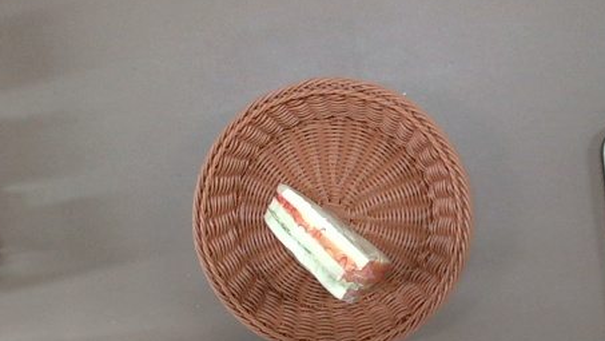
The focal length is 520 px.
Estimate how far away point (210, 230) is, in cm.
55.3
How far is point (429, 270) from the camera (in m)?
0.569
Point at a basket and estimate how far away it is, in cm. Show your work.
Location: (349, 143)
Edge pixels: (194, 216), (470, 216)
Span in the image = 470 - 194 = 276 px
Physical span ~ 28.9 cm
Depth = focal length * physical span / span in the image = 520 * 28.9 / 276 = 54.4 cm
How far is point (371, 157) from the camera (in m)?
0.573
